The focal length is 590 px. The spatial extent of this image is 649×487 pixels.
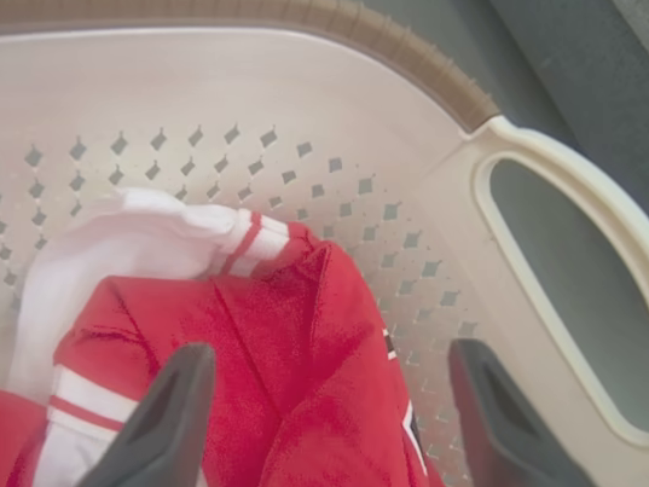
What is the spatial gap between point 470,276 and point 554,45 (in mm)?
220

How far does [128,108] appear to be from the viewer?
17.7cm

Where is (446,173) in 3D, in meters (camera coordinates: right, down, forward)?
(0.037, -0.021, 0.178)

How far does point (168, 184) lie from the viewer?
0.206 metres

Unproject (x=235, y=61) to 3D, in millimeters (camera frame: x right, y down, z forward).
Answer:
(-25, -52, 173)

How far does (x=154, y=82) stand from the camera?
0.173m

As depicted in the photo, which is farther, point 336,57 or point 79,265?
point 79,265

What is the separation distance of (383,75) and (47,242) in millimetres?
126

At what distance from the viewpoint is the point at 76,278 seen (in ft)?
0.668

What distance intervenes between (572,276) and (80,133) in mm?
326

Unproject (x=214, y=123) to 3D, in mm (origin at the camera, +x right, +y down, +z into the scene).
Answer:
(-35, -38, 191)

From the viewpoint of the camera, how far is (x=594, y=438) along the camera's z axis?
0.162m

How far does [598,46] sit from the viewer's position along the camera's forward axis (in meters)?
0.315

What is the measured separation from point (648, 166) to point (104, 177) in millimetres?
269

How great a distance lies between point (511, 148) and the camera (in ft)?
0.513

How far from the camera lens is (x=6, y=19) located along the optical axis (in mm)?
138

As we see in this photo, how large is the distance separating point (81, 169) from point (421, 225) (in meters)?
0.108

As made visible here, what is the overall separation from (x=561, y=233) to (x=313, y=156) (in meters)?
0.266

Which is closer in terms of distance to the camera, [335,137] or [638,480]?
[638,480]

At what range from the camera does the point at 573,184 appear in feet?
0.476
